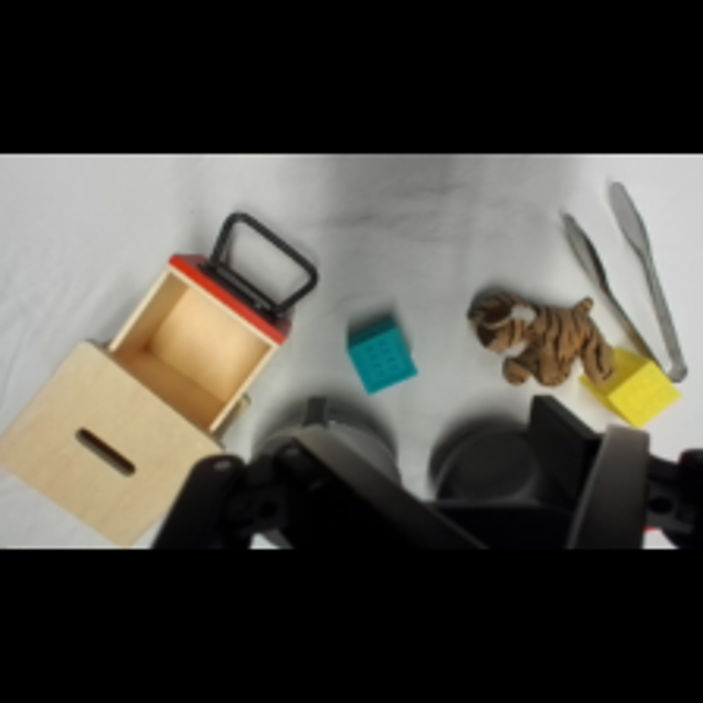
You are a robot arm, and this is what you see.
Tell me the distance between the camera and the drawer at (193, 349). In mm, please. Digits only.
423
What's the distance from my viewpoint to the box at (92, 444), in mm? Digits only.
355
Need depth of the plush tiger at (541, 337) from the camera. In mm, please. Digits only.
381
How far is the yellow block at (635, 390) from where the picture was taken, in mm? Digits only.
401
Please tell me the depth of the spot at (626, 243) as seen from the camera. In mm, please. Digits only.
405
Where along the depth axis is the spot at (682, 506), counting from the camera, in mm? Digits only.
101
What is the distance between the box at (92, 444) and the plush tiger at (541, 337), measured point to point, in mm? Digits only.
445
